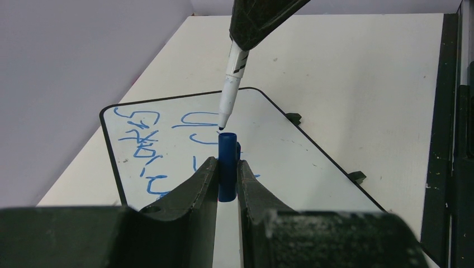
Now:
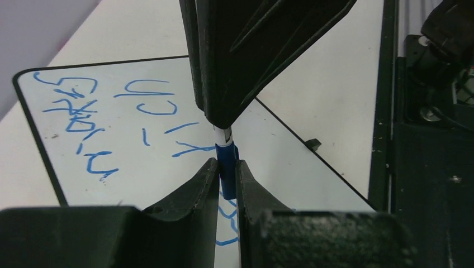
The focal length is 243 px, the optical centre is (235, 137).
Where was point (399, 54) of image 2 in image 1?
[462, 83]
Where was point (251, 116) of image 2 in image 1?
[293, 147]
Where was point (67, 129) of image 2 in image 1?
[135, 155]
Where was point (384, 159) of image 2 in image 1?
[442, 198]
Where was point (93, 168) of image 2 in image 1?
[151, 189]
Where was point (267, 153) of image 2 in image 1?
[307, 183]
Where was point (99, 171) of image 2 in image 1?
[156, 192]
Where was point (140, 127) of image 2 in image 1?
[191, 155]
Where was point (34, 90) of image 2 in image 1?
[113, 122]
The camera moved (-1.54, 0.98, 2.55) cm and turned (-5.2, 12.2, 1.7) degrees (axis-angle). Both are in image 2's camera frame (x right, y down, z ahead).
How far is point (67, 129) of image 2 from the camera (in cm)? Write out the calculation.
Match in image 1: (135, 155)
Lens distortion: small
Corrected for the turn = (135, 155) rotated by (5.2, -12.2, -1.7) degrees = (68, 138)
Shift in y = 138 - 129 = 9 px, too small to triangulate
Estimated depth ≈ 25.3 cm
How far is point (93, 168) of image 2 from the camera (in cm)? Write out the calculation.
Match in image 1: (151, 189)
Lens distortion: small
Corrected for the turn = (151, 189) rotated by (5.2, -12.2, -1.7) degrees = (91, 174)
Shift in y = 174 - 168 = 6 px, too small to triangulate
Estimated depth ≈ 23.1 cm
